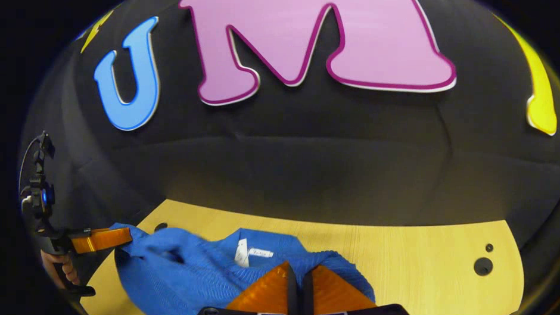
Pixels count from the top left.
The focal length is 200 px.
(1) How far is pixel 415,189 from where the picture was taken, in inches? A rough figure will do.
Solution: Roughly 11 in
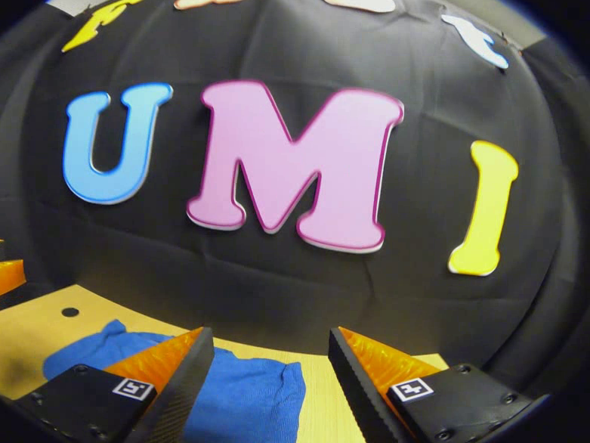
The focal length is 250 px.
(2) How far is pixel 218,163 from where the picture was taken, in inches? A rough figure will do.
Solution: Roughly 16 in
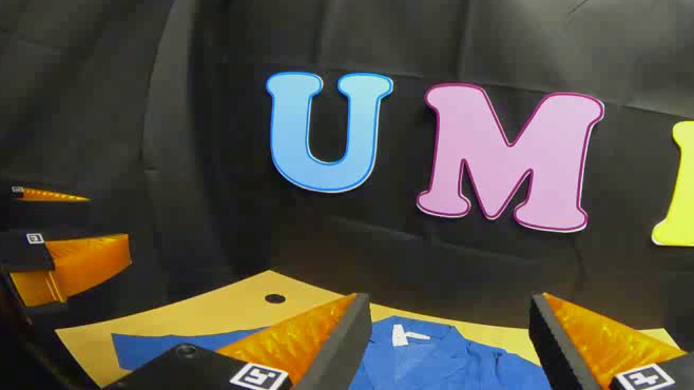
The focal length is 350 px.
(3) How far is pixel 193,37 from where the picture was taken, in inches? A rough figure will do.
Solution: Roughly 34 in
